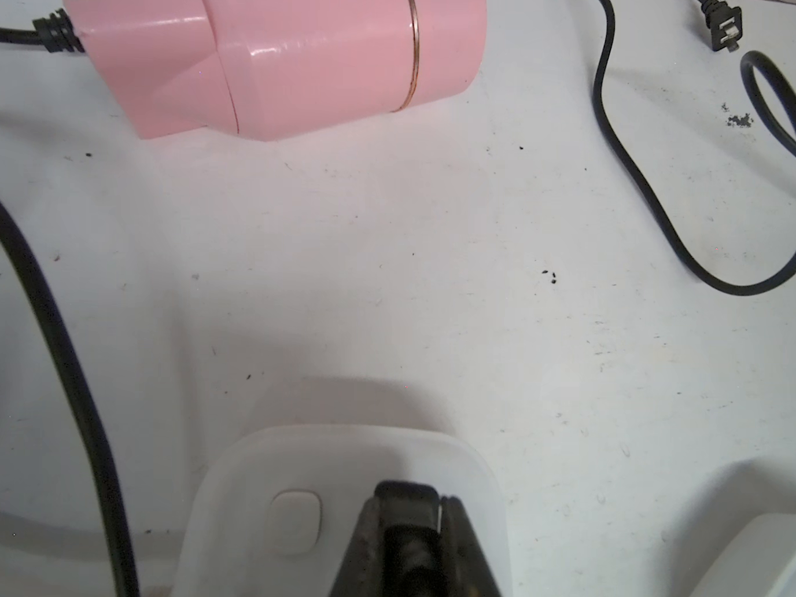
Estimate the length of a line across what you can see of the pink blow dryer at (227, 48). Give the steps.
Real size ≈ 15.1 cm
Edge pixels: (83, 48), (483, 48)
Size in the image = 483 − 83 = 400 px
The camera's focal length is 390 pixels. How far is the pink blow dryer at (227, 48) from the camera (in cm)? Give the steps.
Depth = focal length × real size / size in the image = 390 × 15.1 / 400 = 14.7 cm
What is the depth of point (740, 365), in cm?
20.7
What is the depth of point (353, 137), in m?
0.202
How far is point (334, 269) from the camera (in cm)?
17.5
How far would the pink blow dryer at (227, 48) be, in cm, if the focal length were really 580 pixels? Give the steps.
Depth = focal length × real size / size in the image = 580 × 15.1 / 400 = 21.9 cm
